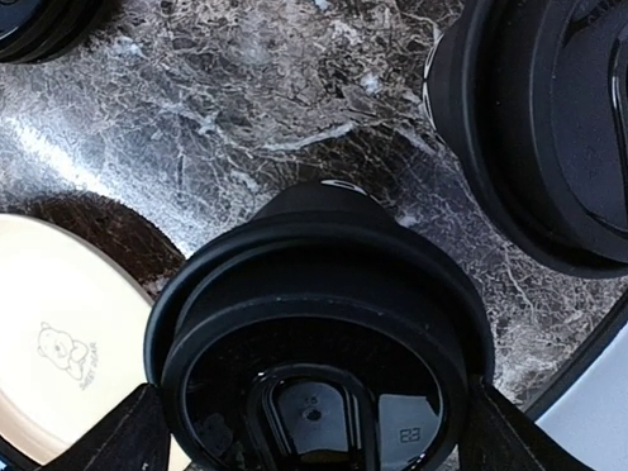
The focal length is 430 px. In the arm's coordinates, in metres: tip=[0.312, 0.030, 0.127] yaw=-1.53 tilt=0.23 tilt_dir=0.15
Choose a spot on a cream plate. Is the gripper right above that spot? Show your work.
Cream plate: pixel (33, 328)
Where the gripper would land: (313, 409)
Error right in the image ≈ -0.180 m
Error up in the image ≈ -0.060 m (measured in the arm's xy plane; from this camera angle, the point appears above the landing spot)
Image right, in the arm's axes = (cos(yaw), sin(yaw)) = (cos(-1.53), sin(-1.53)) = (0.041, -0.999)
Image up, in the arm's axes = (-sin(yaw), cos(yaw)) = (0.999, 0.041)
Move = error right * image right + error up * image up = -0.180 * (0.041, -0.999) + (-0.060) * (0.999, 0.041) = (-0.067, 0.177) m
Target = tip + move = (0.312, 0.030) + (-0.067, 0.177) = (0.245, 0.207) m
Length of the move = sqrt((-0.067)^2 + 0.177^2) = 0.189 m
Lined up (within 0.02 m)? 0.189 >= 0.02, so no
